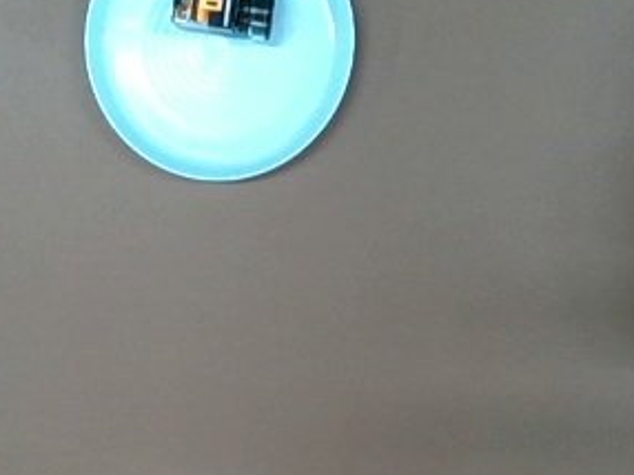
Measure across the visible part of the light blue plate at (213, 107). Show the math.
Actual size ≈ 18.4 cm
Opposite edges: (85, 39), (353, 39)
Apparent size = 353 - 85 = 268 px
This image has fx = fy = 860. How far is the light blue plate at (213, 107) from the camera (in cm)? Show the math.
Depth = focal length × actual size / apparent size = 860 × 18.4 / 268 = 59.0 cm
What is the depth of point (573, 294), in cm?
61.5
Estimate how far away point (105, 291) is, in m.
0.645
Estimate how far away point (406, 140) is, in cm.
60.4
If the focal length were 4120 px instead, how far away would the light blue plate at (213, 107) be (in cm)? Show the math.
Depth = focal length × actual size / apparent size = 4120 × 18.4 / 268 = 282.9 cm
